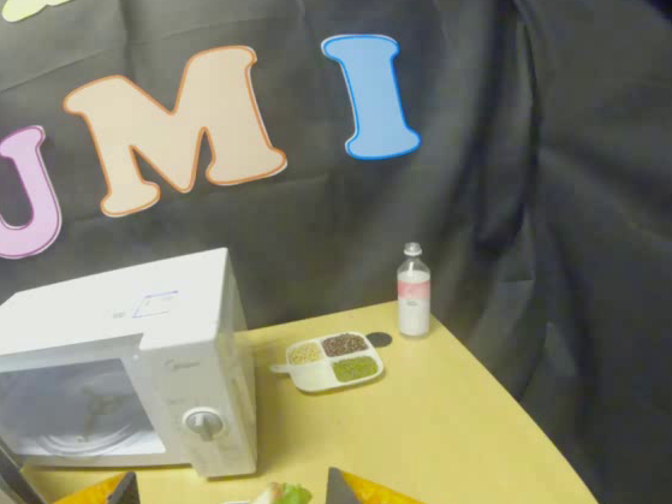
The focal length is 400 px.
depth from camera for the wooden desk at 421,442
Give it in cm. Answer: Approx. 45.2 centimeters.
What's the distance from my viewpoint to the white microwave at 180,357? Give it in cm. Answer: Approx. 33.3 centimeters.
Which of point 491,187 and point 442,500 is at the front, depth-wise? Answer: Point 442,500.
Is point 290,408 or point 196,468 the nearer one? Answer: Point 196,468.
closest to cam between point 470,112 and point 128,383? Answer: Point 128,383.
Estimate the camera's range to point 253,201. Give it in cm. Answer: Approx. 70.6 centimeters.
